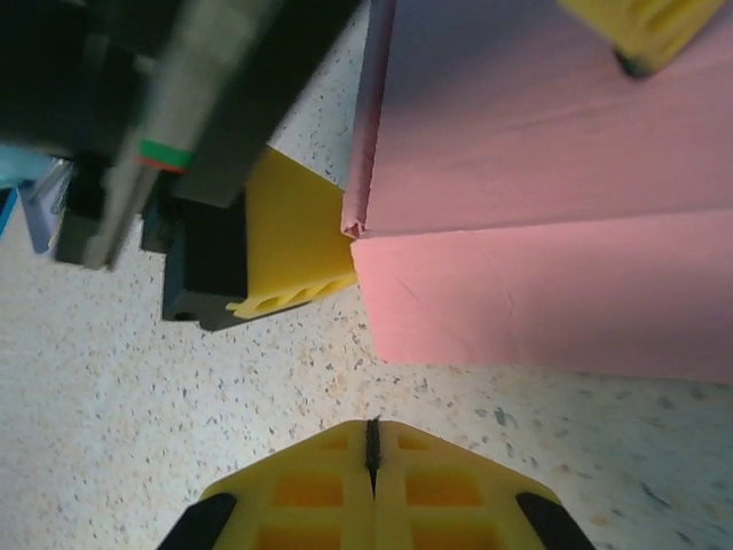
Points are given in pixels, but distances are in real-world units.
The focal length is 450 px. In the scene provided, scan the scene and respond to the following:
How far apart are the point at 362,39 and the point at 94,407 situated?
0.252 meters

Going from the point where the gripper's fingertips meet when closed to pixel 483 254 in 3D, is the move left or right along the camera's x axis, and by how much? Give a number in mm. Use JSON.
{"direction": "right", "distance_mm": 26}

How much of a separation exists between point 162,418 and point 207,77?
0.696 feet

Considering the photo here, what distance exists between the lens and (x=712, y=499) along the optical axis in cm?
10.0

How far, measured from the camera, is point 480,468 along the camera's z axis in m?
0.069

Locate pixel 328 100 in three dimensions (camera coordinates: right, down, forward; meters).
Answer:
(-0.019, -0.085, 0.212)

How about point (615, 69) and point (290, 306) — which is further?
point (290, 306)

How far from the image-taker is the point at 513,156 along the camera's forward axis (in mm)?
106

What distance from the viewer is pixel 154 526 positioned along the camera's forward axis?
0.674 feet

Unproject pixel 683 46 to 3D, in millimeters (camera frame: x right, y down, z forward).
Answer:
(62, -46, 87)

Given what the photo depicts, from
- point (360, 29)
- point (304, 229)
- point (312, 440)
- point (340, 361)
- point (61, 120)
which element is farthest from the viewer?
point (360, 29)

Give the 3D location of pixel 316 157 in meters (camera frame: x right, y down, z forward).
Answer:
(-0.024, -0.056, 0.206)

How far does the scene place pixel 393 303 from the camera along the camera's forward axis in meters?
0.125

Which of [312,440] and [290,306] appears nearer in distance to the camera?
[312,440]

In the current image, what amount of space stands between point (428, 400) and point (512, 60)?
101mm

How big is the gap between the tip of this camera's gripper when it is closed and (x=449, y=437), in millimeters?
53

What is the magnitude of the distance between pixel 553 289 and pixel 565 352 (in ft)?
0.055

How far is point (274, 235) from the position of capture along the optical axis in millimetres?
128

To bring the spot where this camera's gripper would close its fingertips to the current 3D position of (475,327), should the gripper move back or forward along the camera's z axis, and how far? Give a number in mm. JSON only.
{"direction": "forward", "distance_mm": 23}

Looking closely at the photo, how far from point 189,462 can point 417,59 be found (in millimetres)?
190

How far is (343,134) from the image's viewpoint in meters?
0.200

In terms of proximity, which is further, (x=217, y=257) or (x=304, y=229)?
(x=304, y=229)

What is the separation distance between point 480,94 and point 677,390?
0.089m

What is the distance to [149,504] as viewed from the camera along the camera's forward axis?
0.211 m

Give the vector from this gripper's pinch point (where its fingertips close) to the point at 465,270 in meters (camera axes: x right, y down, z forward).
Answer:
(0.023, -0.037, 0.017)

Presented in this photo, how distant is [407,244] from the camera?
0.379 feet

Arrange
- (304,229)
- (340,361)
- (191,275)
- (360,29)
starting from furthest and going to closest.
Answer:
(360,29) > (340,361) > (304,229) > (191,275)
